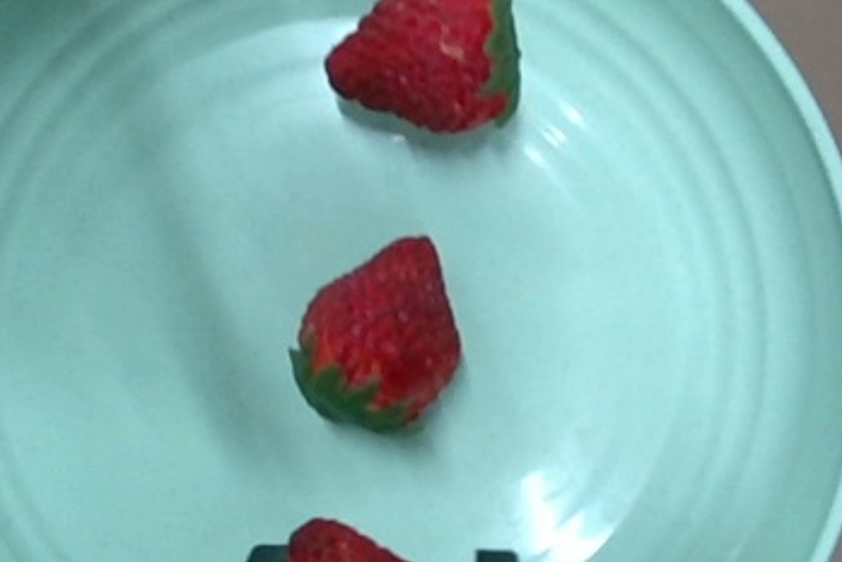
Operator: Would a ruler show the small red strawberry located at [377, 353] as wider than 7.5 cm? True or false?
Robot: False.
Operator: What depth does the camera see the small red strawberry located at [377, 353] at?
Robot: About 17.2 cm.
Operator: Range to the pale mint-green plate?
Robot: About 18.9 cm.
